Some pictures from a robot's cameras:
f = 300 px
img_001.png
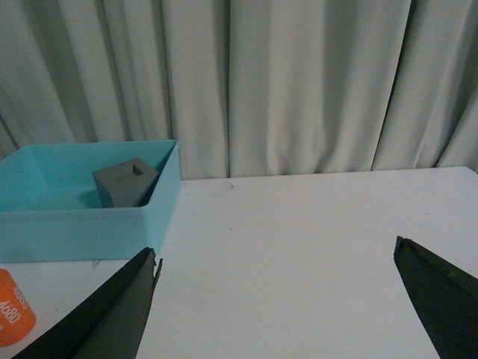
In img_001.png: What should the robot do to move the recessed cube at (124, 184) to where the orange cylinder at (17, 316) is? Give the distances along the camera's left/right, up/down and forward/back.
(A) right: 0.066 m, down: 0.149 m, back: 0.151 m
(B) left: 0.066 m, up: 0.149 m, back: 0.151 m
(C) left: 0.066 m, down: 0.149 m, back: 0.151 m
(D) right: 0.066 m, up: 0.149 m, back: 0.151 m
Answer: (C)
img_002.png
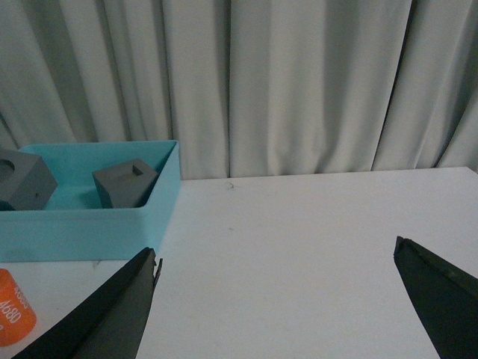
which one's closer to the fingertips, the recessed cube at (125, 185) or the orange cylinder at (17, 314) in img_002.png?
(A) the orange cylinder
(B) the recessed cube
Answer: (A)
